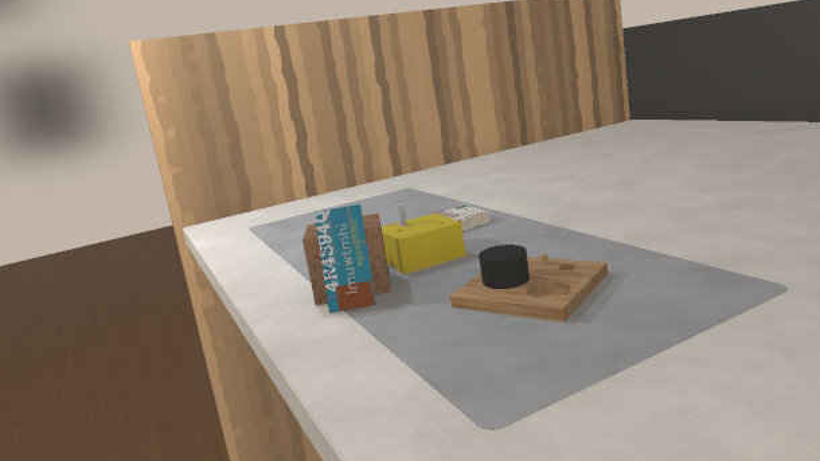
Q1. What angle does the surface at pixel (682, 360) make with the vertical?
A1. 90°

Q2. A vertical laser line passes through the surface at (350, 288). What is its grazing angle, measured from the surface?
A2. 20°

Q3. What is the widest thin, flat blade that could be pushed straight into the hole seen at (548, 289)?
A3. 1.4 inches

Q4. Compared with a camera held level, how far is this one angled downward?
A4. 15°

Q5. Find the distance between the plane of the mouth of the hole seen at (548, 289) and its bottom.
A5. 0.2 inches

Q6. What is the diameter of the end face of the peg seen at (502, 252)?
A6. 1.6 inches

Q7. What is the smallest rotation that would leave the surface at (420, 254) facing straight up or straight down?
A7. 90°

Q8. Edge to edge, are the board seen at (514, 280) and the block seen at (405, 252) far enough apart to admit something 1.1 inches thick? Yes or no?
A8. yes

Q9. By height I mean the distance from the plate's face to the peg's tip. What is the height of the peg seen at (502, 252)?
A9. 1.0 inches

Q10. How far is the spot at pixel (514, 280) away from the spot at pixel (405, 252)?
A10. 5.5 inches

